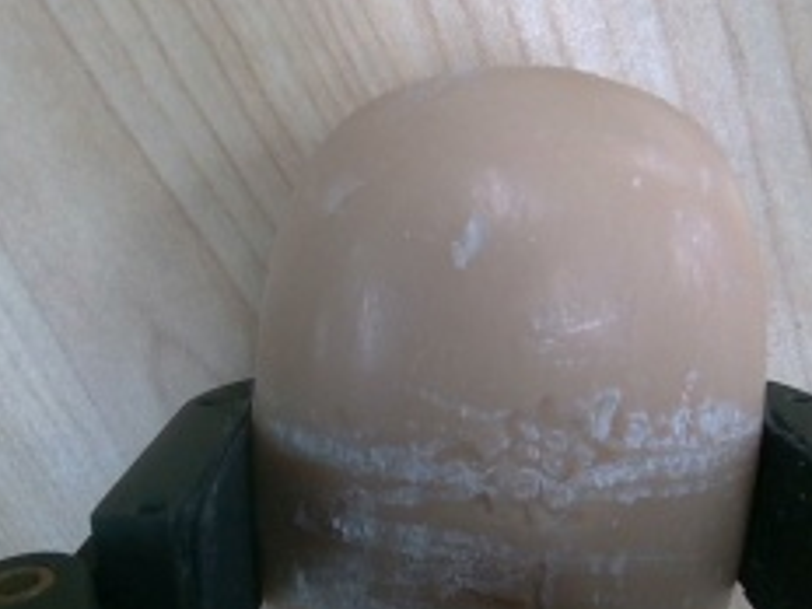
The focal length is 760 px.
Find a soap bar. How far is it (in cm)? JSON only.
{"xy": [509, 365], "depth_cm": 6.9}
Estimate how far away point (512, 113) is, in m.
0.070
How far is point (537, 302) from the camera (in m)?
0.068
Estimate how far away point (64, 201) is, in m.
0.092
